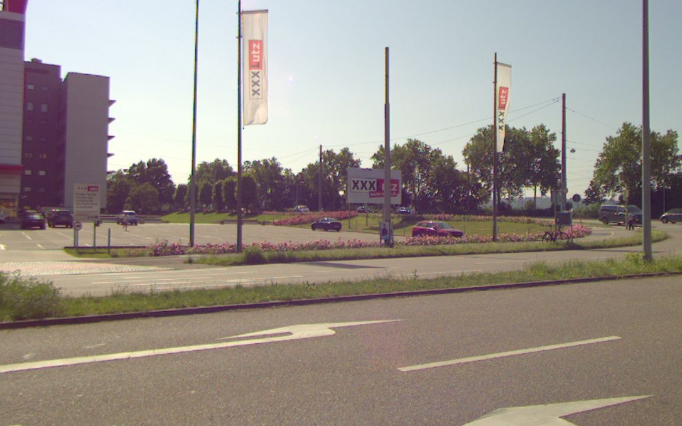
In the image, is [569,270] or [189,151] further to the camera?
[189,151]

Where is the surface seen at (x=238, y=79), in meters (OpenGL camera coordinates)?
(-4.67, 5.87, -28.27)

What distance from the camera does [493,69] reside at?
3633 centimetres

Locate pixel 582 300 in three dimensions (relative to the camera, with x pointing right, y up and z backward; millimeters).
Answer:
(3630, -1263, -9298)

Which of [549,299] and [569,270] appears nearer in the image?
[549,299]

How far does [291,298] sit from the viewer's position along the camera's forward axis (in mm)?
8956

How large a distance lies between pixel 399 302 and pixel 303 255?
594 inches

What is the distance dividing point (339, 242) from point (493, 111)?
12.7 metres

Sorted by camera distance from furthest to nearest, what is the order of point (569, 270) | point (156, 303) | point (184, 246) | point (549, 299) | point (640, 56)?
1. point (184, 246)
2. point (640, 56)
3. point (569, 270)
4. point (549, 299)
5. point (156, 303)

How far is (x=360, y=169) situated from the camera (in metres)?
76.8

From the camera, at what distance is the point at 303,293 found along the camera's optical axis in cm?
922

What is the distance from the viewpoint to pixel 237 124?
93.0 ft

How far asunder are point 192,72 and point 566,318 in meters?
29.7

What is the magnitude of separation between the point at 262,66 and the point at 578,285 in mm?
20549

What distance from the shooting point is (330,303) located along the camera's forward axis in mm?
8781

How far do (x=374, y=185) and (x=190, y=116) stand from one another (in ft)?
150

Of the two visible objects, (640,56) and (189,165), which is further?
(189,165)

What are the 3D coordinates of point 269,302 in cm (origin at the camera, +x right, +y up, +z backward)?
(-100, -120, -875)

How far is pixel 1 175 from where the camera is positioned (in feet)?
247

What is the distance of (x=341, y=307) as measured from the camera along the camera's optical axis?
27.9 ft

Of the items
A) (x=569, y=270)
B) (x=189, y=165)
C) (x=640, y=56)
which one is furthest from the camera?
(x=189, y=165)

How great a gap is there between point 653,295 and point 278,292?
19.7 ft

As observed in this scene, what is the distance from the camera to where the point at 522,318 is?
7.93m
